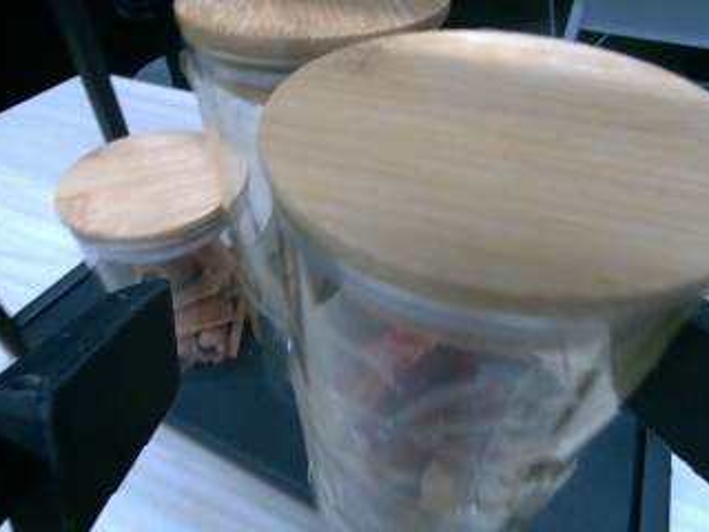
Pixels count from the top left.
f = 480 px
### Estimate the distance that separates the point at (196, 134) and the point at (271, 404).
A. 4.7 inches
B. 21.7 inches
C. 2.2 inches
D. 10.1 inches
A

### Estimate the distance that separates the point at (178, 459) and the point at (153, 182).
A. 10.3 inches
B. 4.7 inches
B

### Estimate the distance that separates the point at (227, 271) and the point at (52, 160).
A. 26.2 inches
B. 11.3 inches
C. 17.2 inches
B

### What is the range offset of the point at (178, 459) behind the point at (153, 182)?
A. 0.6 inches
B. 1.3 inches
B

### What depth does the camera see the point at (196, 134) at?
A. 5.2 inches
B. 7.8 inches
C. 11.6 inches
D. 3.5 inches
B

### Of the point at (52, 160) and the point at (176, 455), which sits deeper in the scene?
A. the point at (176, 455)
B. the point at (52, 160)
B

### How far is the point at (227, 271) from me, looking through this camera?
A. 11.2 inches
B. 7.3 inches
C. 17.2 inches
B

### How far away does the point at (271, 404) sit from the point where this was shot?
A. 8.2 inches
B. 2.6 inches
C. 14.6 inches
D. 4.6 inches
A

